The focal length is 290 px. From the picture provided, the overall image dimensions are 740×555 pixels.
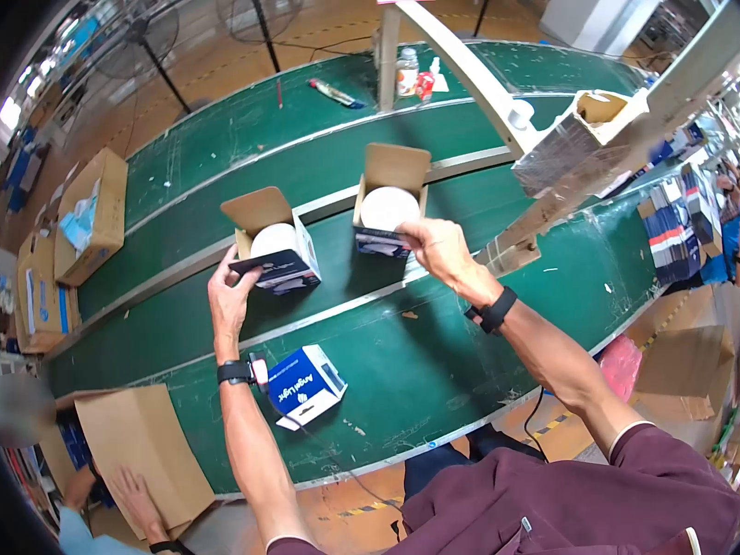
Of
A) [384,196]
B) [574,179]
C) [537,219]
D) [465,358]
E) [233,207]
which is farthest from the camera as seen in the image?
[465,358]

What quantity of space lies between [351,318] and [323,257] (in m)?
0.17

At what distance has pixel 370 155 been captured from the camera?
0.47 m

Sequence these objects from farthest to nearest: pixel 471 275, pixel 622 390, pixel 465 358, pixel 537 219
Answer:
pixel 622 390 → pixel 465 358 → pixel 471 275 → pixel 537 219

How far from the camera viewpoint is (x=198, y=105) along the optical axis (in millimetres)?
1631

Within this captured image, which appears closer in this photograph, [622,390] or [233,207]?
[233,207]

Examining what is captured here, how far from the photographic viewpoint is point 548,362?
0.31m

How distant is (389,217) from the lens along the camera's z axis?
0.59 meters

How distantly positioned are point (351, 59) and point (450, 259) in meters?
0.94

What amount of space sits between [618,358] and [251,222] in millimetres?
1400

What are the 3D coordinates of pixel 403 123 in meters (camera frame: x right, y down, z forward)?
(0.095, -0.466, 0.767)

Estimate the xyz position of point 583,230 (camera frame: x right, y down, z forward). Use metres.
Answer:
(0.659, -0.146, 0.692)

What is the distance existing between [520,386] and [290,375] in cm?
55.4

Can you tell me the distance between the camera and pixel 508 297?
1.170ft

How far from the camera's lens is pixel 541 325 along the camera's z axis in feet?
1.08

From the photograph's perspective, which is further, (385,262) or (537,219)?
(385,262)

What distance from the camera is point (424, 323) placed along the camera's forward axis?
2.162 ft

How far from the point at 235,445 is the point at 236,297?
0.746ft

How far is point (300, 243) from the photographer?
57.4 cm

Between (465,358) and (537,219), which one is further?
(465,358)

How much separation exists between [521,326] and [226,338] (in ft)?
1.41

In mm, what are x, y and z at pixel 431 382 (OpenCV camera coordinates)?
(143, 251, 633)

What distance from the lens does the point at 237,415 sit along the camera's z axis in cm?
33.8
